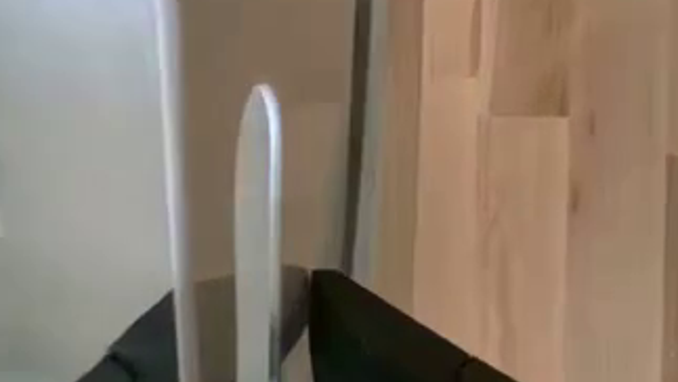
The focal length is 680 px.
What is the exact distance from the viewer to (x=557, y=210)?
1.234ft

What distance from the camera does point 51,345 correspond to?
0.190m

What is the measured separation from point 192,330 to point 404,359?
0.92 inches

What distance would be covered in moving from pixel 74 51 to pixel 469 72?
0.256 m

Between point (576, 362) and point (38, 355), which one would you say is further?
point (576, 362)

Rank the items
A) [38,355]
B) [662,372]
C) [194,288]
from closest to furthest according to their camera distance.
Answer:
[194,288] < [38,355] < [662,372]

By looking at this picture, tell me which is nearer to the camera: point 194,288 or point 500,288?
point 194,288

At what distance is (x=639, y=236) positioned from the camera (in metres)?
0.371

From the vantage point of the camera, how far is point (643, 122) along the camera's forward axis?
1.226 ft

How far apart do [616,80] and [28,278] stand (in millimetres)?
308

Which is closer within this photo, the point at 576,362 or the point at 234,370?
the point at 234,370

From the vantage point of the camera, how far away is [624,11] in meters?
0.378

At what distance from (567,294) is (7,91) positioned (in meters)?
0.296

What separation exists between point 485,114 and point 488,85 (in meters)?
0.016

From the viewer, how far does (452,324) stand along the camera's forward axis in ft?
1.246

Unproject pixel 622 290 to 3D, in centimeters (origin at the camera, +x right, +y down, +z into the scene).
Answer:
(13.9, 5.0, 37.1)

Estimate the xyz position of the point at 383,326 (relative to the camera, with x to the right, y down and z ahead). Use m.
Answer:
(0.005, 0.016, 0.085)

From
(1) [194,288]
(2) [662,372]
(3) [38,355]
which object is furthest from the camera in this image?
(2) [662,372]

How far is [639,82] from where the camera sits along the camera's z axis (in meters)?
0.375

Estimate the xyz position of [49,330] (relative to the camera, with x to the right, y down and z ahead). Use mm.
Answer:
(-85, 41, 189)

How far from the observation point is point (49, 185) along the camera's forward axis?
181 mm

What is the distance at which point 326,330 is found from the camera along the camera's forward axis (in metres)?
0.092

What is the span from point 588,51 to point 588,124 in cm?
3.8
